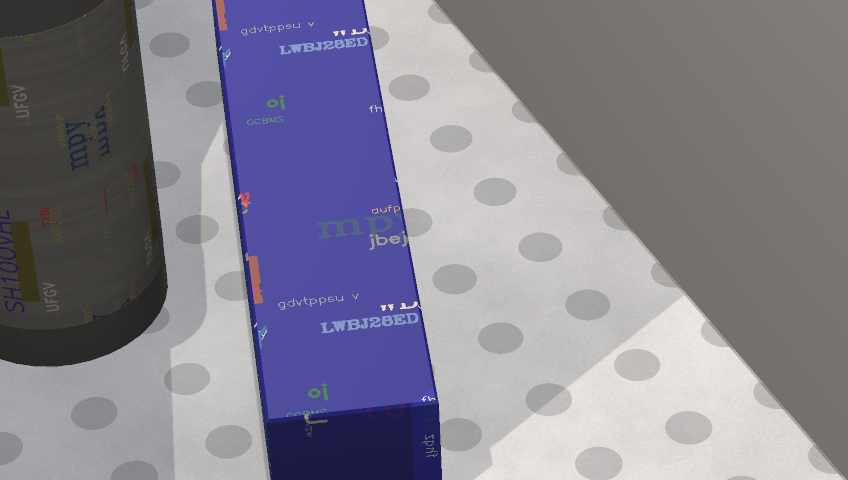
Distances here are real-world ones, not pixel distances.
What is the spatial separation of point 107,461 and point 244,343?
0.196 ft

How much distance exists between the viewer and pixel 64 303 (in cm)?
90.7

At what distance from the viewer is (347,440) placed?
2.807 ft

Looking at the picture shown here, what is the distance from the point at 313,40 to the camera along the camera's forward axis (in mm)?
969

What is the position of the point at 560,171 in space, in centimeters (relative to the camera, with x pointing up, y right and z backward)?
(2.1, 4.2, -98.0)

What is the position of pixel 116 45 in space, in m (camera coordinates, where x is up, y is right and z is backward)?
(0.053, -0.084, -0.865)

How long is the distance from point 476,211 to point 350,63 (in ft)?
0.195

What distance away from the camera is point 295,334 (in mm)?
872

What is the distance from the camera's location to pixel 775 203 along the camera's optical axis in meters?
1.449

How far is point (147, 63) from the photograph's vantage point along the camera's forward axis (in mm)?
1027

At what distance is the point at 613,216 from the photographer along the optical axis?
3.162ft

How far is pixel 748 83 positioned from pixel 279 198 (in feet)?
1.819

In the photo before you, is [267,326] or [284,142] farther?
[284,142]

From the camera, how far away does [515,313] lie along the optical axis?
93.3 cm

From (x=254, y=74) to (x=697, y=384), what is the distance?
0.546 feet

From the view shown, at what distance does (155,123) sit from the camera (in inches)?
39.54

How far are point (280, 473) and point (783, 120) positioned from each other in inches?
23.56

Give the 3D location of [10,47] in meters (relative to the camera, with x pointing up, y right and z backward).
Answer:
(0.051, -0.110, -0.844)

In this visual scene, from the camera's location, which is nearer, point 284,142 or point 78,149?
point 78,149

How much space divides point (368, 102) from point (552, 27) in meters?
0.683
